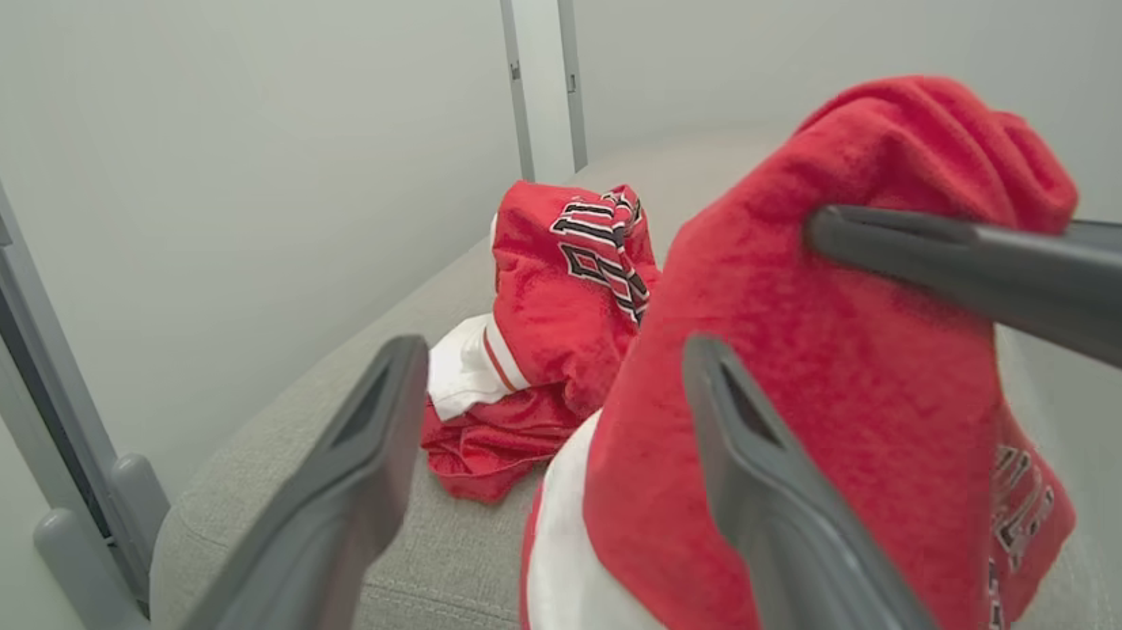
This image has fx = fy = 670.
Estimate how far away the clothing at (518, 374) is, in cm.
38.6
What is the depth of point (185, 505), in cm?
42.6
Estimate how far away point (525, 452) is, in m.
0.369
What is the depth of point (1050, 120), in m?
1.092
